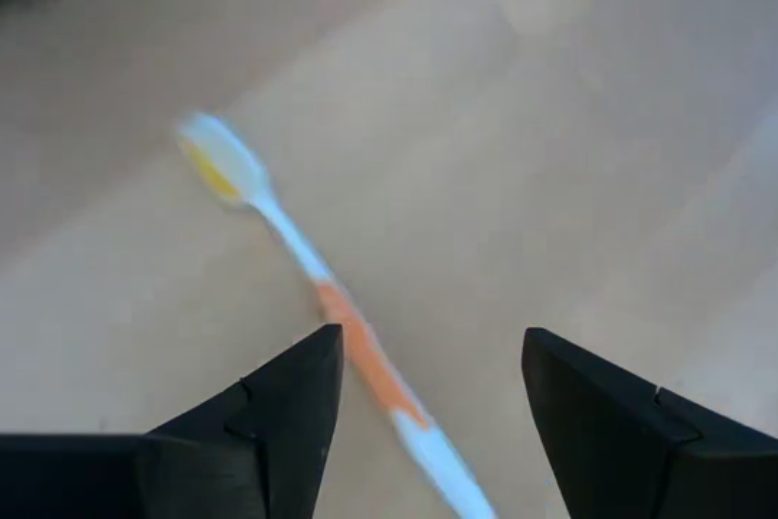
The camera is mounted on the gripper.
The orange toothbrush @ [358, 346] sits 0.057 meters from the gripper's fingertips.
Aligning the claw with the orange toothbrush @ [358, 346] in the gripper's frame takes 0.021 meters left and 0.027 meters down.
